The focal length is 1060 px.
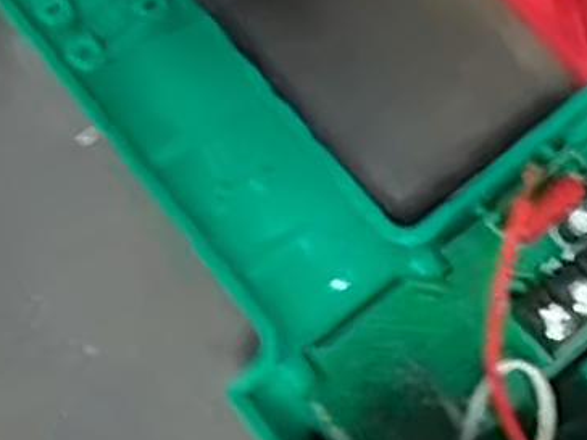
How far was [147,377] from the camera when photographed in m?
0.24

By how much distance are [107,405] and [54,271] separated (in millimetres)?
34

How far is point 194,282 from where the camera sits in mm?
245

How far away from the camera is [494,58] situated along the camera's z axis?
24.9cm

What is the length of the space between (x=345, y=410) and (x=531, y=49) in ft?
0.32

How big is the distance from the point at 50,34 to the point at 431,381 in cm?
10.8

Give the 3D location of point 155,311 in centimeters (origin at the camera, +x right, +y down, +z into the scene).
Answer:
(-3.1, 2.0, 24.7)

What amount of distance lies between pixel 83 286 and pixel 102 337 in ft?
0.04

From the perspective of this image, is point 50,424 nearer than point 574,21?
Yes

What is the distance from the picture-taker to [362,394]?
21.9 centimetres

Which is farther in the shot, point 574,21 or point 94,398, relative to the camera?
point 574,21

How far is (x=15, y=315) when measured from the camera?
0.833ft

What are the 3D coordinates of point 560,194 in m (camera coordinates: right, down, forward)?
(0.053, -0.005, 0.206)

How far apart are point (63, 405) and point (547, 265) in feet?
0.36

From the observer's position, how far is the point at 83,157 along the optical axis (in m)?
0.26

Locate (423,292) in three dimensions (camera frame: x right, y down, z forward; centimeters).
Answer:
(2.7, 1.5, 22.2)

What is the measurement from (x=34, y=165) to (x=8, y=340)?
4.2 centimetres

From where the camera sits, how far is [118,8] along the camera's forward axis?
0.758 feet

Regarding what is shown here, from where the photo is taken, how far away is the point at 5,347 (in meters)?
0.25

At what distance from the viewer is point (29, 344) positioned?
0.25 meters
